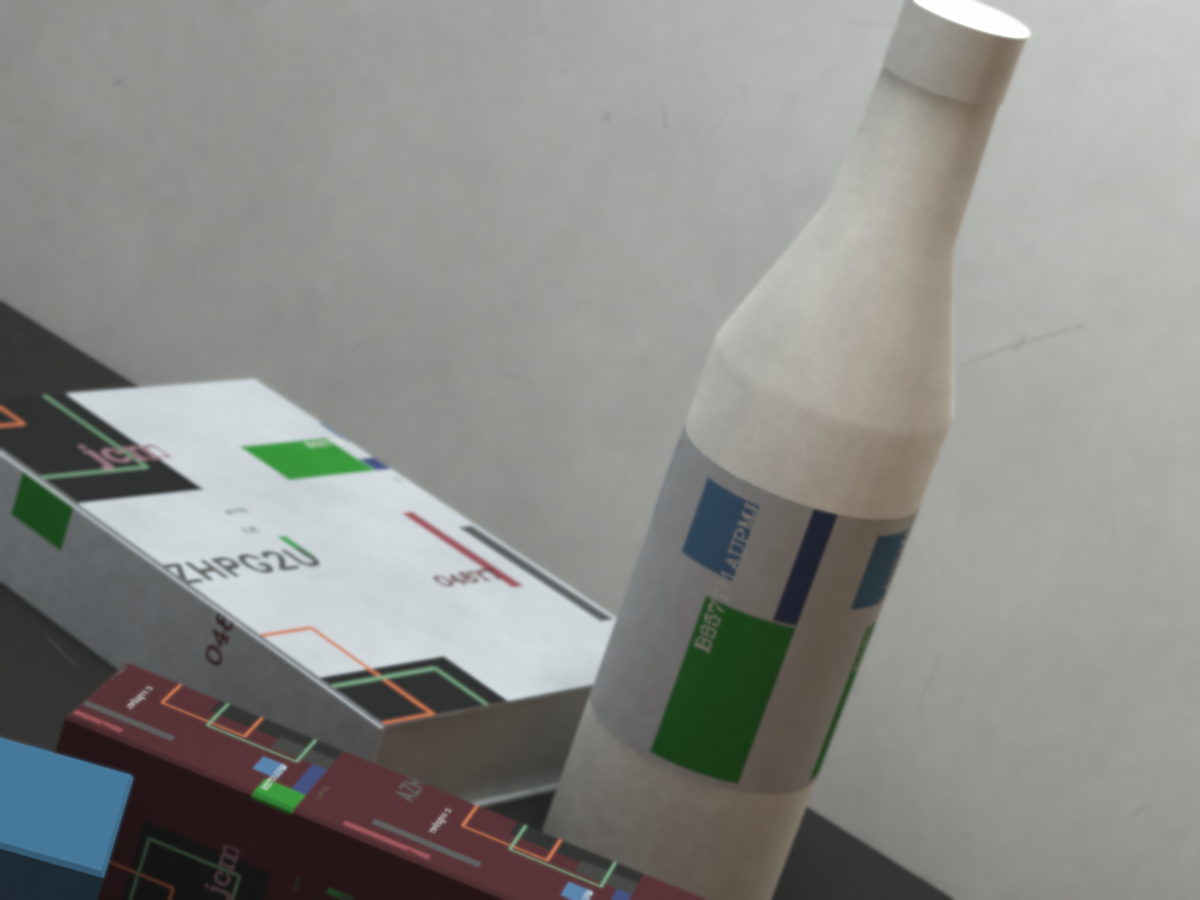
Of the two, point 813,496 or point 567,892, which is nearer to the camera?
point 567,892

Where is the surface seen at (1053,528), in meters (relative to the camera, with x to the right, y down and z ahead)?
(0.145, 0.025, 1.124)

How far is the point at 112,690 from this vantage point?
769 mm

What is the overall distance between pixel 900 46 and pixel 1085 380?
329mm

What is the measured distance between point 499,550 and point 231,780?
221mm

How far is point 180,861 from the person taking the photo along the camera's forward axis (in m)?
0.754

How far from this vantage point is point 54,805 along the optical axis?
24.47 inches

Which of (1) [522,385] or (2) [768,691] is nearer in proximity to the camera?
(2) [768,691]

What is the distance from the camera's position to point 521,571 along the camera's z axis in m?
0.950

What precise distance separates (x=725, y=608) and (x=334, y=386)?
0.488 meters

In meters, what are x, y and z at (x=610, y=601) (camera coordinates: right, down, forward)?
(0.004, 0.053, 1.230)

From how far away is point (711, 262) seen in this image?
3.908ft

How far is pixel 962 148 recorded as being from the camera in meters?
0.804

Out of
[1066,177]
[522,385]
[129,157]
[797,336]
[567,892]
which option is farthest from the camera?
[129,157]

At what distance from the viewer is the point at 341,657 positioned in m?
0.862

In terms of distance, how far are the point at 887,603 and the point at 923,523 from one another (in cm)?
3.1

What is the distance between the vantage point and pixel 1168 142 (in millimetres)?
1087
